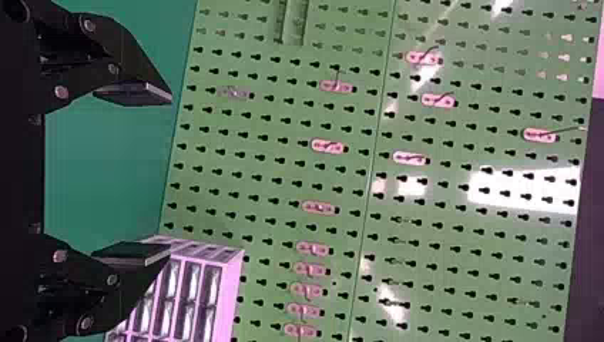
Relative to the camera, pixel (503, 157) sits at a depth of 28.9 in.
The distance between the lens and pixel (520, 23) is 29.3 in.
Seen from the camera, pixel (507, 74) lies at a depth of 29.2 in.
